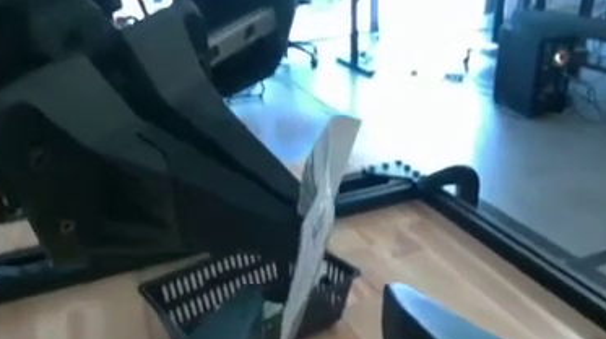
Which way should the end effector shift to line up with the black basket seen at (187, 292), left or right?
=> left
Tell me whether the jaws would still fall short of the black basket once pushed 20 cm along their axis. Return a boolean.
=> true
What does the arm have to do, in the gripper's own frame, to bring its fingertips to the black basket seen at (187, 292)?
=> left: 9.8 cm, then down: 16.9 cm, then forward: 32.4 cm
